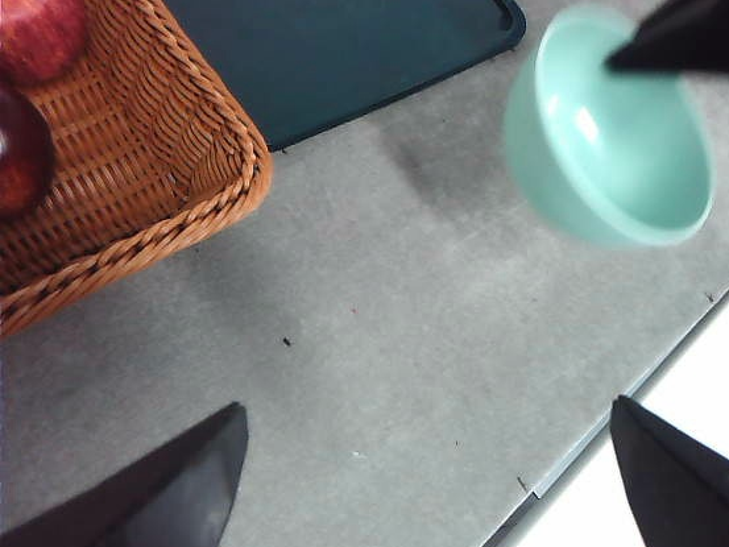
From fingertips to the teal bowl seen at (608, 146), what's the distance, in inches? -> About 12.0in.
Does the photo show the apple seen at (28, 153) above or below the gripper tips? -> The apple seen at (28, 153) appears above the gripper tips in the photo.
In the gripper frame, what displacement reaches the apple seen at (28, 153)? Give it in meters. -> The gripper should go 0.178m left, 0.028m up and 0.160m forward.
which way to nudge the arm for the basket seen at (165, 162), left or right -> Left, as far as I can tell.
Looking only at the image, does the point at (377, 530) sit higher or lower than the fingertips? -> The point at (377, 530) is lower in the image.
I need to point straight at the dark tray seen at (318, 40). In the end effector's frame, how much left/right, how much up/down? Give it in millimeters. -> You'd move 79mm left and 76mm up.
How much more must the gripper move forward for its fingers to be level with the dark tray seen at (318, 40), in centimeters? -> Something like 33.5cm.
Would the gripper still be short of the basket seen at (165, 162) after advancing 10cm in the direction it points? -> yep
